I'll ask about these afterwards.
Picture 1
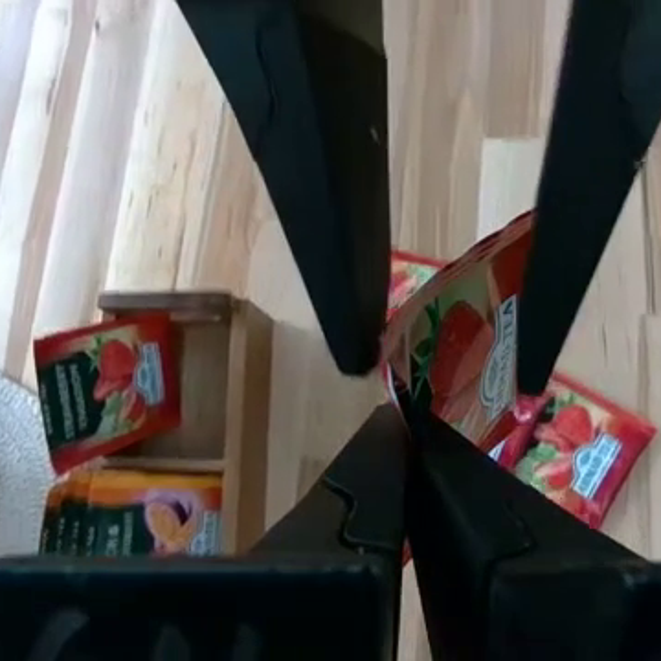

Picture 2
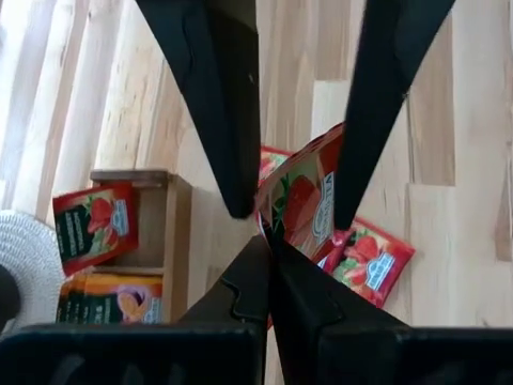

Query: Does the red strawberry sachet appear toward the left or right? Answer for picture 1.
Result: left
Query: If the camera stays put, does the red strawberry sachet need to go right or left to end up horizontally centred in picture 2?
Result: right
